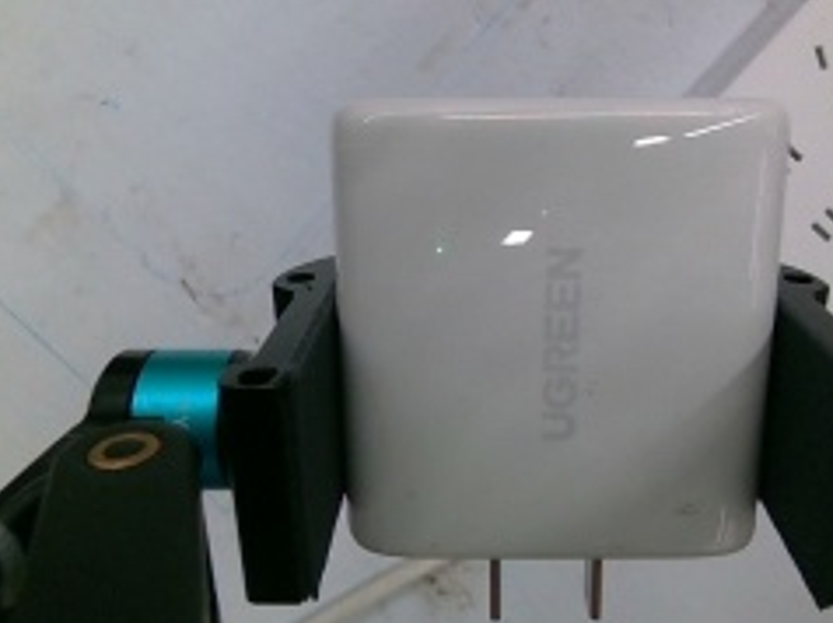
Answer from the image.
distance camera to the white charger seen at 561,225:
3 in.
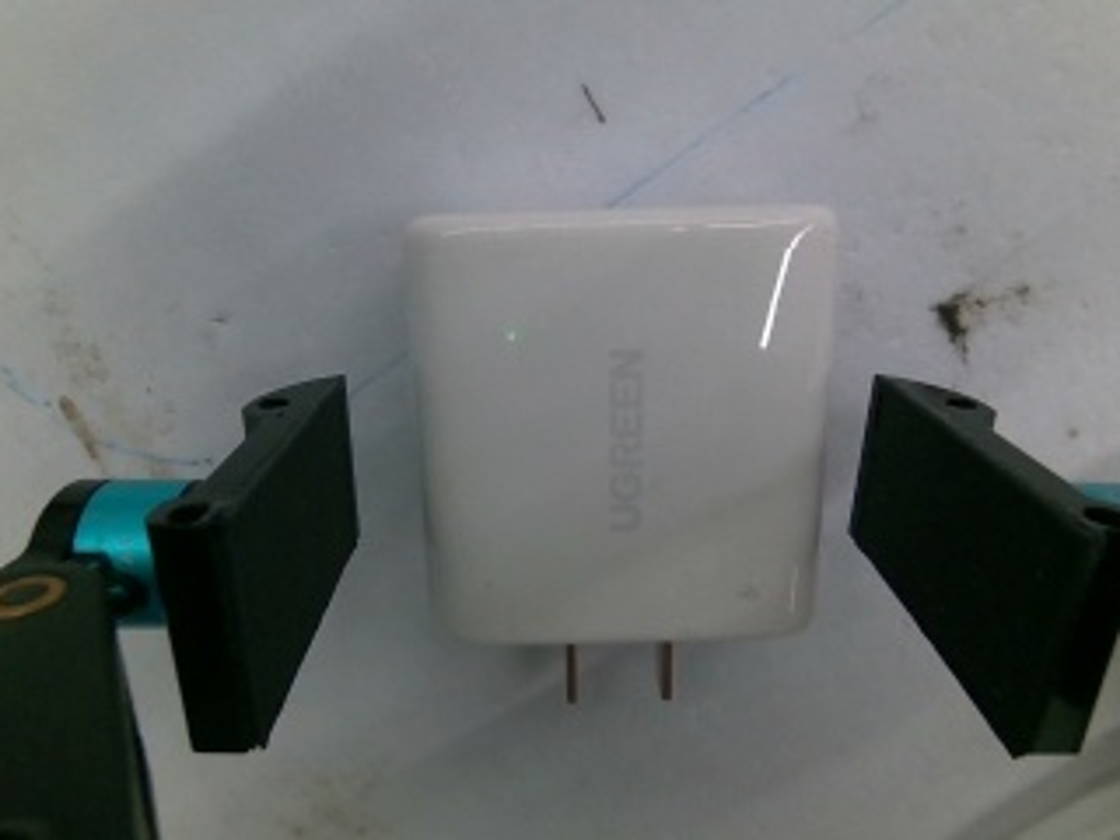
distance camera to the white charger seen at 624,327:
3 in.
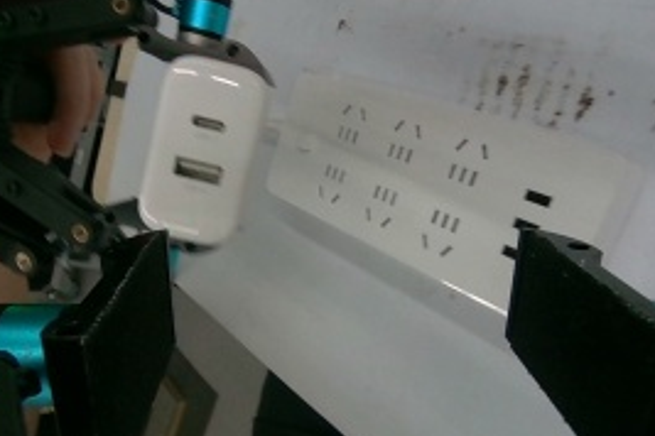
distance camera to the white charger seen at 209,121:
6 in.
